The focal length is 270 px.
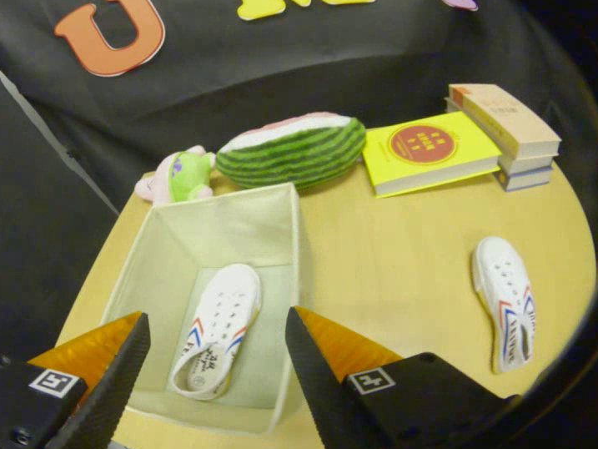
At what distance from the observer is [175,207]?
309 mm

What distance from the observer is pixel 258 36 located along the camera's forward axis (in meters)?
0.483

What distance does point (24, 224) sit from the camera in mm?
523

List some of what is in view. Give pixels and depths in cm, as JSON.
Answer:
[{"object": "yellow book", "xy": [427, 152], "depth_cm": 45.5}, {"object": "watermelon-slice plush", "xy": [293, 148], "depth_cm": 43.4}, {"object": "open pale fabric storage box", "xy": [183, 239], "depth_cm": 36.4}]

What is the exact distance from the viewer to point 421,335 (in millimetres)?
296

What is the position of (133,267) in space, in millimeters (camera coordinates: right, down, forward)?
(-182, 59, 256)

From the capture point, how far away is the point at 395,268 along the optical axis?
380 millimetres

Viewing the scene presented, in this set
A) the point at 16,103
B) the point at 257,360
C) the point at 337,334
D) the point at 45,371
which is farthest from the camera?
the point at 16,103

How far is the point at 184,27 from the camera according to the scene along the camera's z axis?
0.429 m

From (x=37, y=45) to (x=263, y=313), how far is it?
3.271 feet

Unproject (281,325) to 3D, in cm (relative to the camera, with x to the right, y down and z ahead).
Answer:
(-1.6, 15.8, 34.7)

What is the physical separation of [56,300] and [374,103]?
1321mm

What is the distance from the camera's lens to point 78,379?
52 mm

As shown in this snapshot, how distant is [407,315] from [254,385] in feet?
0.726

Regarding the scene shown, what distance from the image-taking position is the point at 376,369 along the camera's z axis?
85 millimetres

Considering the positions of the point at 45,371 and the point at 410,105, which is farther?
the point at 410,105

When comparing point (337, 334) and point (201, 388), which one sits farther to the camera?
point (201, 388)

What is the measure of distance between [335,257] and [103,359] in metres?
0.364
